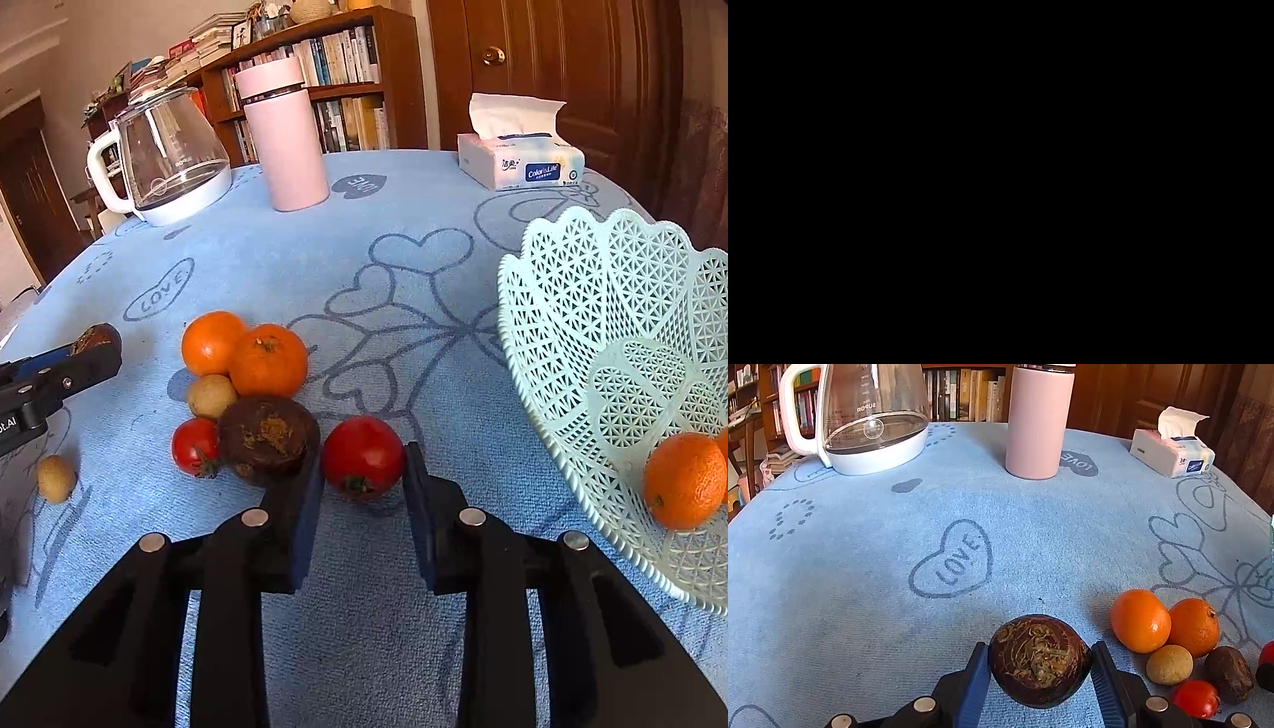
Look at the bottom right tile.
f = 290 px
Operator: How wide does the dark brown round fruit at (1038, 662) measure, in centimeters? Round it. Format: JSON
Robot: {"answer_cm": 4}
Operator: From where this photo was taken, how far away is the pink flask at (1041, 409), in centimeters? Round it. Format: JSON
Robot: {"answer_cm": 26}
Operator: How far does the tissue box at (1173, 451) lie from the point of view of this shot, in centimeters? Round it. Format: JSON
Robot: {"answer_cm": 36}
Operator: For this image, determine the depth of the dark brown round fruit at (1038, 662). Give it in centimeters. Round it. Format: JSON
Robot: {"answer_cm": 11}
